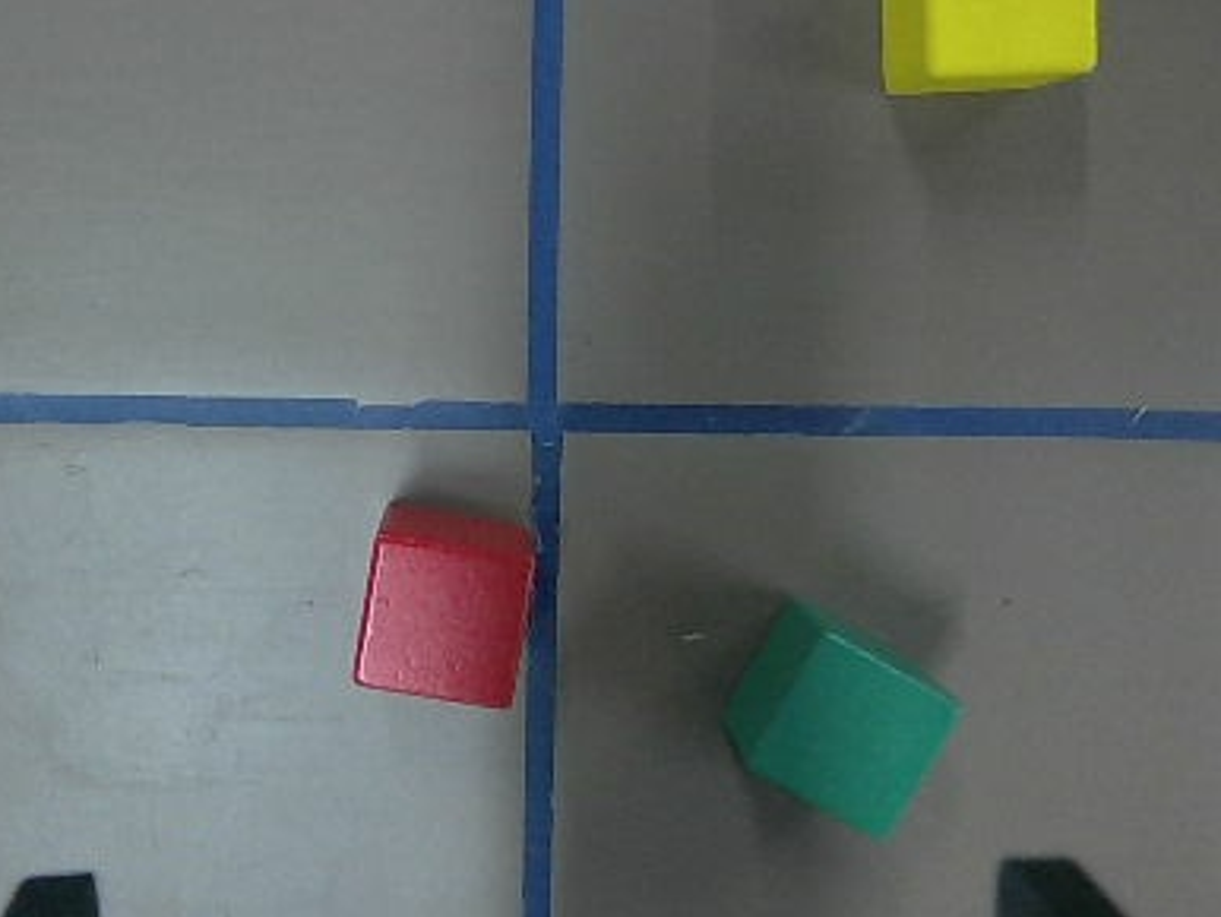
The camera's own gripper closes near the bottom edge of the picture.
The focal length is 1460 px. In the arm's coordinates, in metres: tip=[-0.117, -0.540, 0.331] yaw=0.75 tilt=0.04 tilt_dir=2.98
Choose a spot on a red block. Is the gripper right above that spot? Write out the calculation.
Red block: pixel (453, 573)
Going straight down, the gripper lands at: (488, 472)
Error right in the picture: about -0.011 m
Error up in the picture: about -0.022 m
Picture right, in the arm's axes = (cos(yaw), sin(yaw)) = (cos(0.75), sin(0.75)) = (0.732, 0.682)
Picture up, in the arm's axes = (-sin(yaw), cos(yaw)) = (-0.682, 0.732)
Move = error right * picture right + error up * picture up = -0.011 * (0.732, 0.682) + (-0.022) * (-0.682, 0.732) = (0.007, -0.024) m
Target = tip + move = (-0.117, -0.540) + (0.007, -0.024) = (-0.110, -0.564) m
Distance to move = sqrt(0.007^2 + (-0.024)^2) = 0.025 m
Lined up (within 0.02 m)? 0.025 >= 0.02, so no
